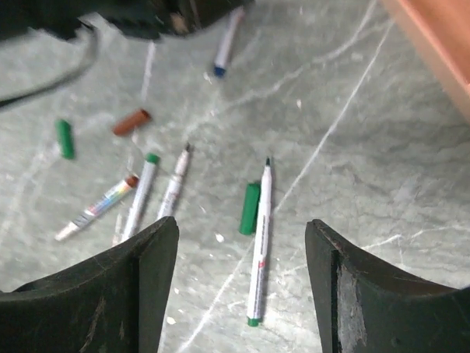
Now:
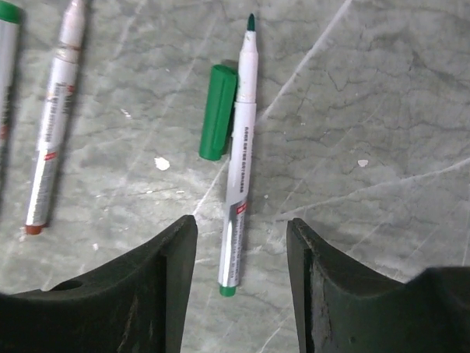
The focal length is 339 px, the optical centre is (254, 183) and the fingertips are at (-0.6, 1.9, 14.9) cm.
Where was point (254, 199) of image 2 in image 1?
[271, 261]
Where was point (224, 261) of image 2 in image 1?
[250, 299]
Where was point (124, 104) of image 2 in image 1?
[202, 204]
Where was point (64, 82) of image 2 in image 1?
[174, 192]
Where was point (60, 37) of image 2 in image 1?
[175, 170]
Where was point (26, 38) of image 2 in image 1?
[159, 170]
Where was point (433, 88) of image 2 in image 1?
[367, 194]
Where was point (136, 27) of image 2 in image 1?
[212, 165]
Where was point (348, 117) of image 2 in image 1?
[322, 210]
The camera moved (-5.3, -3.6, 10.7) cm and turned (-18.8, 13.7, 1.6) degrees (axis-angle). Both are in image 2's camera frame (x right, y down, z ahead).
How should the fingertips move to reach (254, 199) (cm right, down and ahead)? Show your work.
In image 1: (271, 261)
Lens distortion: small
Corrected for the turn = (271, 261) rotated by (18.8, -13.7, -1.6) degrees = (190, 149)
Shift in x = 190 - 254 = -64 px
Pixels from centre = 190 - 254 = -64 px
Depth = (focal length * move right - pixels from centre * move ahead) / shift = (339 * (-5.3) - (-64) * 10.7) / (-64) = (-1796.7 - (-684.8)) / (-64) = -1111.9 / (-64) = 17.4 cm
Right of the camera = (x - centre x) * depth / focal length = (254 - 254) * 17.4 / 339 = 0.0 cm
Down from the camera = (y - centre y) * depth / focal length = (199 - 183) * 17.4 / 339 = 0.8 cm
Offset = (right, down, depth) - fingertips = (0.0, 0.8, 17.4) - (-0.6, 1.9, 14.9) = (0.6, -1.1, 2.5) cm
Between the fingers? no
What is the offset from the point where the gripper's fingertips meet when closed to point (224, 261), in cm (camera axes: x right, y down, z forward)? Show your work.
In image 1: (250, 299)
Lens distortion: small
Corrected for the turn = (250, 299) rotated by (18.8, -13.7, -1.6) degrees = (171, 186)
Shift in y = 186 - 261 = -75 px
Pixels from centre = 186 - 183 = 3 px
Depth = (focal length * move down - pixels from centre * move ahead) / shift = (339 * (-3.6) - 3 * 10.7) / (-75) = (-1220.4 - 32.1) / (-75) = -1252.5 / (-75) = 16.7 cm
Right of the camera = (x - centre x) * depth / focal length = (224 - 254) * 16.7 / 339 = -1.5 cm
Down from the camera = (y - centre y) * depth / focal length = (261 - 183) * 16.7 / 339 = 3.8 cm
Offset = (right, down, depth) - fingertips = (-1.5, 3.8, 16.7) - (-0.6, 1.9, 14.9) = (-0.9, 1.9, 1.8) cm
Between the fingers? no
